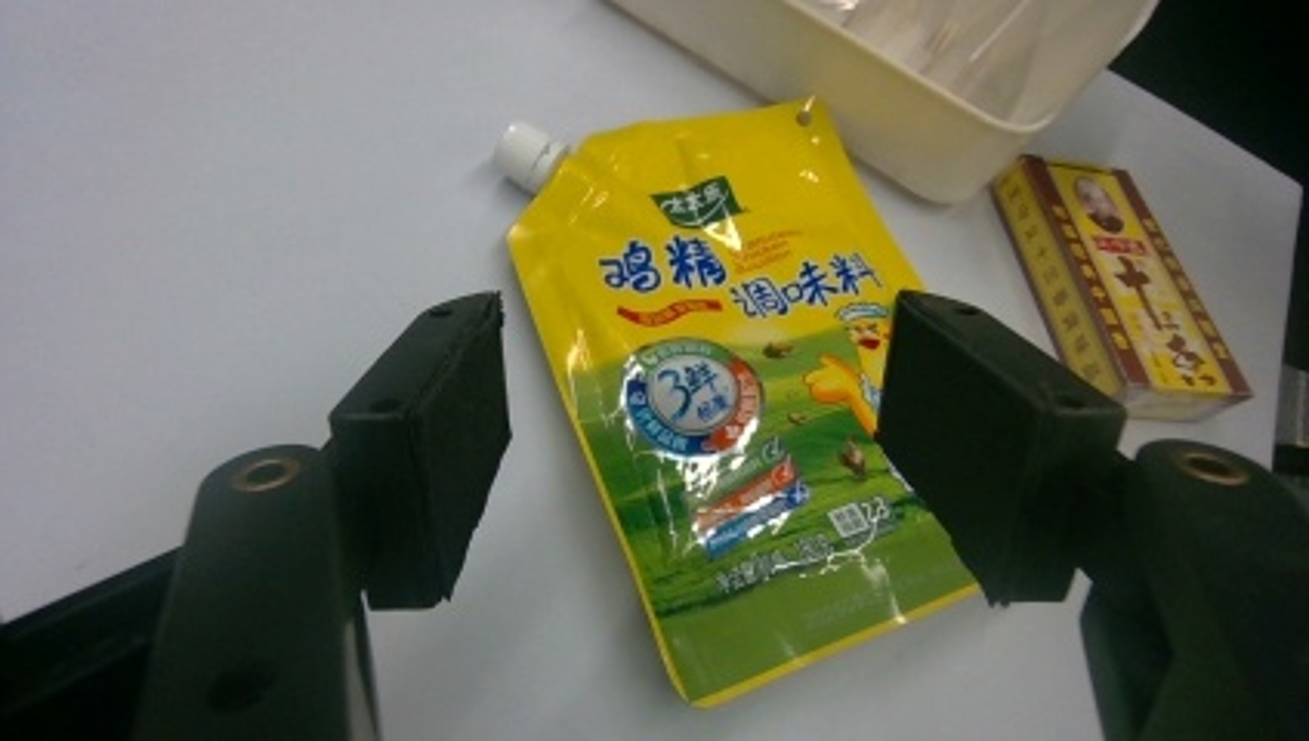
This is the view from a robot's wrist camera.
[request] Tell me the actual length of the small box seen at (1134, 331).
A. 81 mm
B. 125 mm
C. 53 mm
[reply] B
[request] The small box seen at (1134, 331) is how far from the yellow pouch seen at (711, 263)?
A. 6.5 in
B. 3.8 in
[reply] A
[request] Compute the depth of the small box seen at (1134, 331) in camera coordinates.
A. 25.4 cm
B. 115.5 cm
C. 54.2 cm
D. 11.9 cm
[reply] A
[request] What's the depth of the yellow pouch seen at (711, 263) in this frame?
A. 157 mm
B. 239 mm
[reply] B
